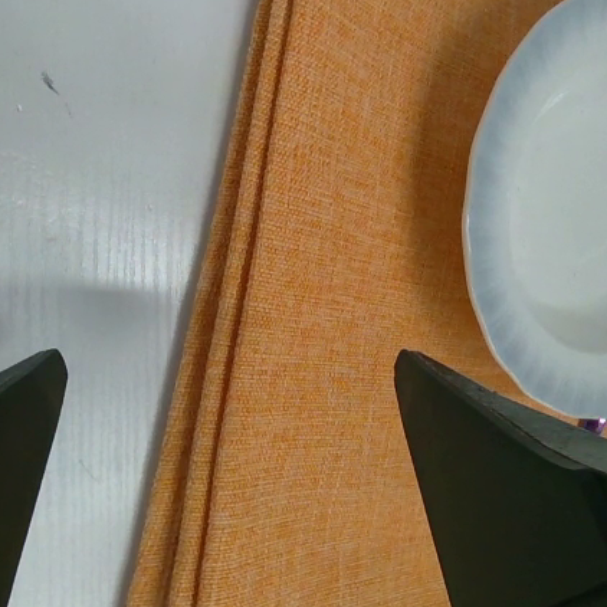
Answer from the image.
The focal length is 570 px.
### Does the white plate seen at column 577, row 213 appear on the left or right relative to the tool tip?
I'd say right.

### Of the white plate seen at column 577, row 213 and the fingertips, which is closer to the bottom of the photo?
The fingertips are closer to the bottom edge than the white plate seen at column 577, row 213.

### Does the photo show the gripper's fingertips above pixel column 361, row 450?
Yes.

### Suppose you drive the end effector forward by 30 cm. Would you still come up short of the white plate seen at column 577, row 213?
no

